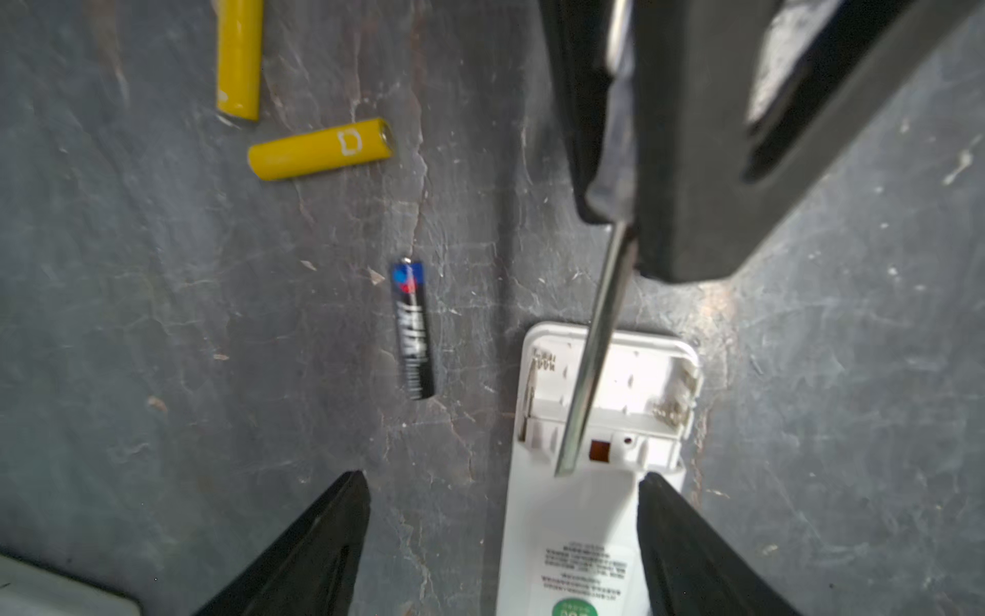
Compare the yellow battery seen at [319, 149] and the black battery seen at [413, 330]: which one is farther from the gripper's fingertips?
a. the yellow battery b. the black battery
a

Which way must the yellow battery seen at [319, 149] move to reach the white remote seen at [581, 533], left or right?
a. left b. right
b

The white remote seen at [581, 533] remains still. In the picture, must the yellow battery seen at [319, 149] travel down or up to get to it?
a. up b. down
b

